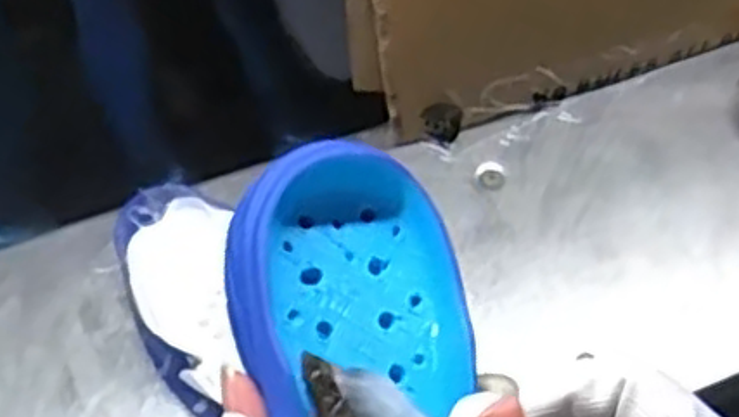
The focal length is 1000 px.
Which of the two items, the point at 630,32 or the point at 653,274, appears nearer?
the point at 653,274

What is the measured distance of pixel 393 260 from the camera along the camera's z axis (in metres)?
0.357

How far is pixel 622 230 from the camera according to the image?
58.1 cm

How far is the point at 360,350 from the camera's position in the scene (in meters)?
0.342

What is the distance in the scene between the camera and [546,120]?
2.056 feet

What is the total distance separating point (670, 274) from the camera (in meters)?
0.559

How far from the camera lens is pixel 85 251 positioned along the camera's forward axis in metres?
0.597

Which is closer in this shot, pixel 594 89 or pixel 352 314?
pixel 352 314

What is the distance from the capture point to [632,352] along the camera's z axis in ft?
1.754

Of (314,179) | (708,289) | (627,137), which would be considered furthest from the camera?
(627,137)

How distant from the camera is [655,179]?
1.969 feet

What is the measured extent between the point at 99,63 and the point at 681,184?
1.401 feet

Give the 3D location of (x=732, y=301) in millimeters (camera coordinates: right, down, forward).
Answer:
(205, 52, 546)

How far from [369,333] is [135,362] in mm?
250

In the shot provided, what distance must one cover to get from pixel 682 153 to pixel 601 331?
0.138 m

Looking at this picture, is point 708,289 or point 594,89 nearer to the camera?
point 708,289

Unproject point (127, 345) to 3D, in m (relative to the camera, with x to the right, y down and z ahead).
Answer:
(-0.131, 0.075, 0.565)

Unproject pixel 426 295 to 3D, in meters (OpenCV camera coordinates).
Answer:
(0.020, 0.031, 0.353)

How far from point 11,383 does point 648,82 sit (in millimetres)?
416

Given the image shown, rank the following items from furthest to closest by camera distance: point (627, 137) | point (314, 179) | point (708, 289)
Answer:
point (627, 137), point (708, 289), point (314, 179)

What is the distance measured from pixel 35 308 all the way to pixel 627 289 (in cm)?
33.1

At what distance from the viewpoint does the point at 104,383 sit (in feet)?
1.819

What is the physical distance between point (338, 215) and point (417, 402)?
0.070 meters
